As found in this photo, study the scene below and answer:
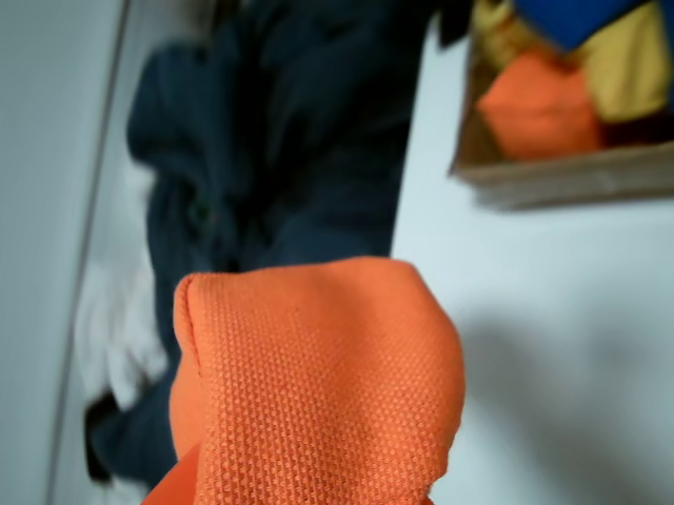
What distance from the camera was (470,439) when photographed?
0.936 ft

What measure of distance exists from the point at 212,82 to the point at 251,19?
0.14 meters

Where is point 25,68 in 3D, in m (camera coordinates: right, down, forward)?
(-0.598, -0.366, 0.692)

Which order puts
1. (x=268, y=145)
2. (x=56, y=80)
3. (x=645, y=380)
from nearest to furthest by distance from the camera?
(x=645, y=380)
(x=268, y=145)
(x=56, y=80)

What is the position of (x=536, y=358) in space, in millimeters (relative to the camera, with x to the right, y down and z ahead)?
(139, 70, 253)

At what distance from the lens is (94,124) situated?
772mm

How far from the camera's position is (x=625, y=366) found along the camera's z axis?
215mm

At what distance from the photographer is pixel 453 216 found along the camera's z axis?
0.32 meters

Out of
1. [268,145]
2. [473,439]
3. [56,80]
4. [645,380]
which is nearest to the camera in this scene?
[645,380]

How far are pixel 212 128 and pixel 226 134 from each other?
0.076 feet

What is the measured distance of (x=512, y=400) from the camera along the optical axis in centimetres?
26.4

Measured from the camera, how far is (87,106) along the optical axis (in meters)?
0.76

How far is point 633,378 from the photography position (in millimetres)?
211

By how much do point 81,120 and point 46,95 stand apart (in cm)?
7.2

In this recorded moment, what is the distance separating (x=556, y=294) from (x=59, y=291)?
0.94m

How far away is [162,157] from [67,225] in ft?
1.15

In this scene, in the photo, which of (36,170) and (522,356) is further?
(36,170)

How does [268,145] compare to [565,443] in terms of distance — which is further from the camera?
[268,145]

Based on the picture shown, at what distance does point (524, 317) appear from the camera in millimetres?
262

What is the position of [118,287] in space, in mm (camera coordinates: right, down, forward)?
(-497, 69, 843)

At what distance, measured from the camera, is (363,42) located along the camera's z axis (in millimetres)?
440

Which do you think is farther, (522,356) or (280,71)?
(280,71)
